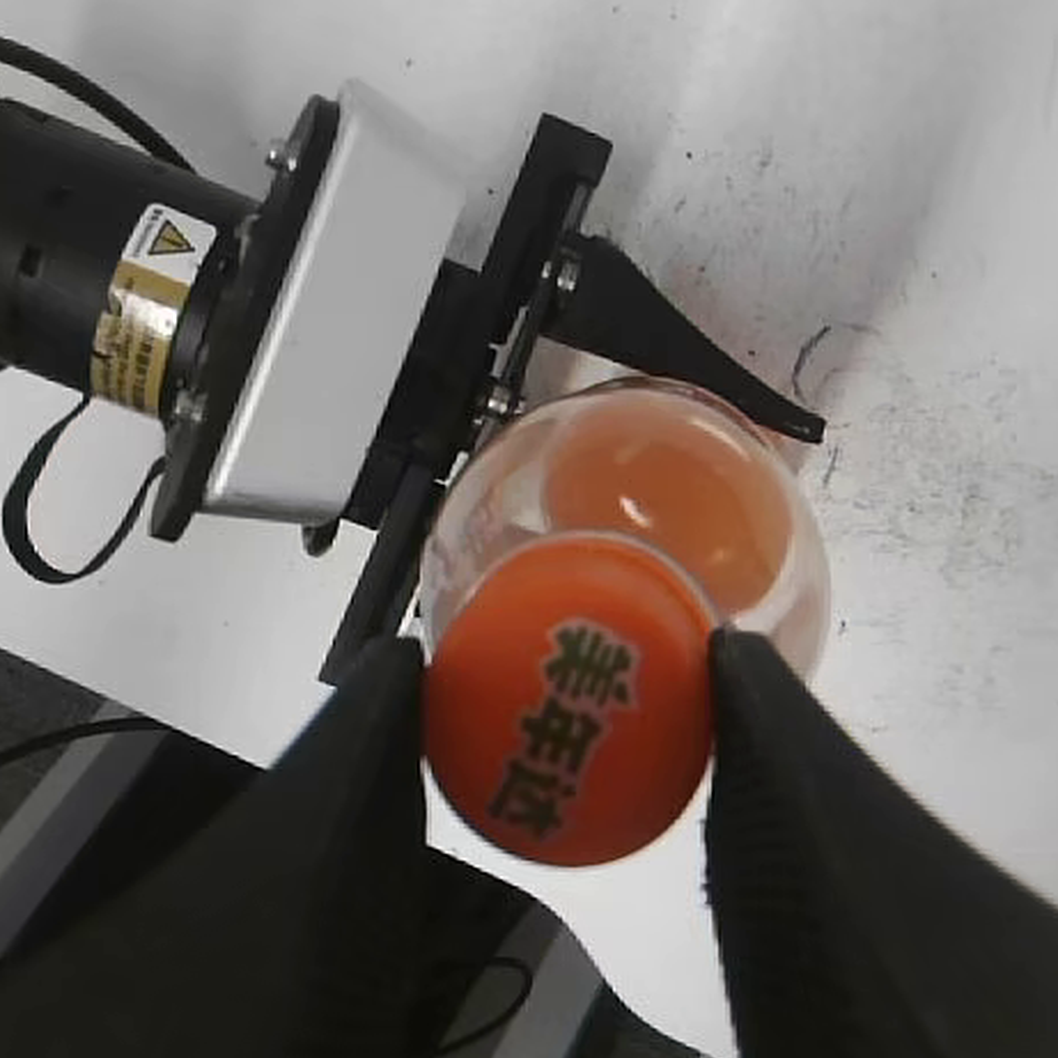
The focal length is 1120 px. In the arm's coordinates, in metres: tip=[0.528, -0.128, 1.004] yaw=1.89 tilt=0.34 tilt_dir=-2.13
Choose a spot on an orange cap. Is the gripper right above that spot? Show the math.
Orange cap: pixel (570, 730)
Where the gripper would land: (571, 729)
Offset right in the image ≈ 0.002 m
Offset up in the image ≈ 0.005 m
Image right, in the arm's axes = (cos(yaw), sin(yaw)) = (cos(1.89), sin(1.89)) = (-0.314, 0.949)
Image up, in the arm's axes = (-sin(yaw), cos(yaw)) = (-0.949, -0.314)
Move = offset right · image right + offset up · image up = 0.002 · (-0.314, 0.949) + 0.005 · (-0.949, -0.314) = (-0.005, 0.000) m
Goal = tip + move = (0.528, -0.128) + (-0.005, 0.000) = (0.523, -0.128) m
Distance to move = √((-0.005)² + 0.000²) = 0.005 m
Lined up (within 0.02 m)? 0.005 < 0.02, so yes
